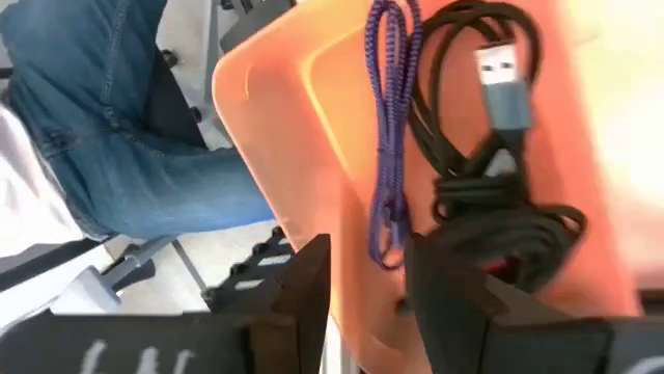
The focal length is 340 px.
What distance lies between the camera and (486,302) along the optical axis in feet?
0.20

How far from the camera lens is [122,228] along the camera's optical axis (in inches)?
25.30

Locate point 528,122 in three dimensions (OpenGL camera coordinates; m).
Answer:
(0.063, 0.021, -0.108)

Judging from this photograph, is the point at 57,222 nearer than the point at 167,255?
Yes

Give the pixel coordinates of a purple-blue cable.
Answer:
(389, 125)

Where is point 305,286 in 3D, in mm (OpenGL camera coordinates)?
(-6, -20, -69)

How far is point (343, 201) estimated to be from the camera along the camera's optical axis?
0.20 metres

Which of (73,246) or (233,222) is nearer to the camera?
(233,222)

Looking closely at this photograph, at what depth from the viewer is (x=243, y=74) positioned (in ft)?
0.48

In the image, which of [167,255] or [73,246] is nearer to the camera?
[73,246]

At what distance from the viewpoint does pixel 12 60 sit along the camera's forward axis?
22.39 inches

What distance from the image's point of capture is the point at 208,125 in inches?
43.46

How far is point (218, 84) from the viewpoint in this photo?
0.14 metres

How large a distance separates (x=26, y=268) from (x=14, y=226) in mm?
188

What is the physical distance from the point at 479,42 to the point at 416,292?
0.11m

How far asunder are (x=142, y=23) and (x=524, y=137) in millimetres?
639

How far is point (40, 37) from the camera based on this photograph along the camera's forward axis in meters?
0.54

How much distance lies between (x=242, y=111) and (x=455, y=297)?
12.0 cm
